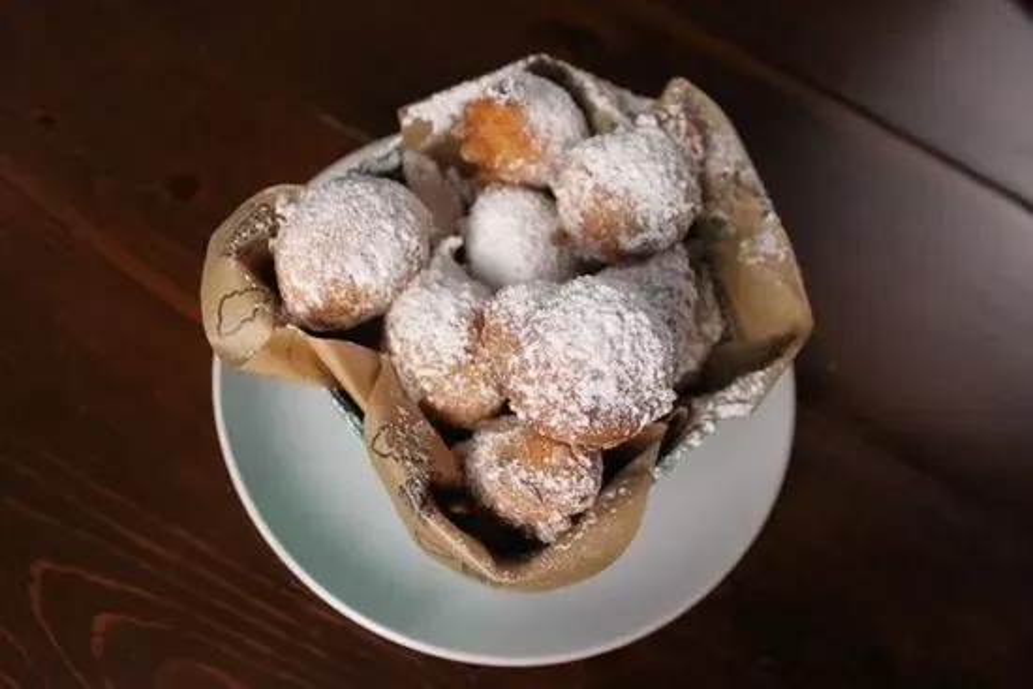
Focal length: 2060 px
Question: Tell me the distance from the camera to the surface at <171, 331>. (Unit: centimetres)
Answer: 59.8 cm

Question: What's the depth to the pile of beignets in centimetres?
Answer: 51.1 cm

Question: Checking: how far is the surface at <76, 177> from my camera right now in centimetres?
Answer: 61.1 cm

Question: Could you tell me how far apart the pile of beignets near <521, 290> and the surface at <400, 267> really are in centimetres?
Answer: 3.3 cm

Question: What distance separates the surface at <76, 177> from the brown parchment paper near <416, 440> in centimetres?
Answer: 16.0 cm

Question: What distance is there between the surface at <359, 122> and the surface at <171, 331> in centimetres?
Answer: 8.6 cm

